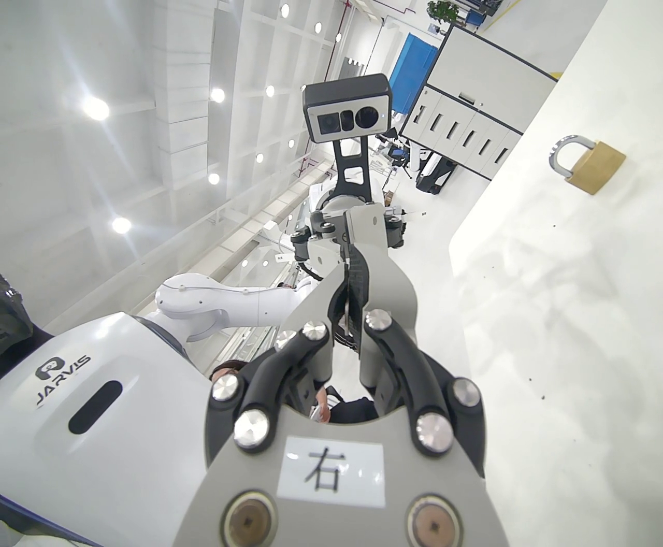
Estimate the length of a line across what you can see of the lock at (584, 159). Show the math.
Real size ≈ 4.2 cm
Edges: (571, 184), (595, 142)
Size in pixels = √((595 - 571)² + (184 - 142)²) = 48 px
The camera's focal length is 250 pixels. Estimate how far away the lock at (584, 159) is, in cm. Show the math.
Depth = focal length · real size / size in pixels = 250 · 4.2 / 48 = 21.9 cm
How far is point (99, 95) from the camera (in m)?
2.709
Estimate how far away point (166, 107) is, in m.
3.407
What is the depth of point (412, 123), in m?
1.538
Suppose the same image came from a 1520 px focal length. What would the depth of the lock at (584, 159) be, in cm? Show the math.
Depth = focal length · real size / size in pixels = 1520 · 4.2 / 48 = 133.0 cm
